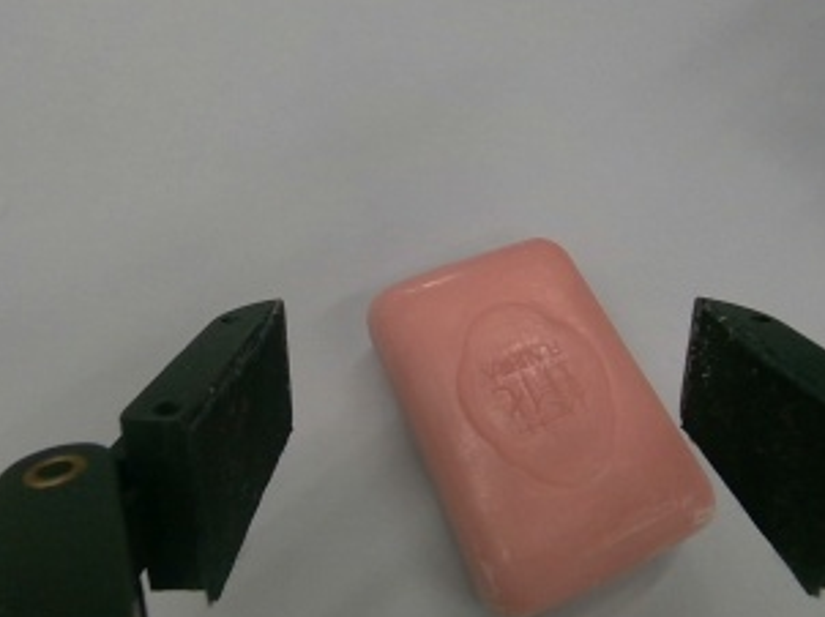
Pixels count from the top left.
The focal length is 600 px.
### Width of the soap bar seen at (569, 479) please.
5.0 centimetres

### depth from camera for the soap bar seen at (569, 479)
11.8 centimetres

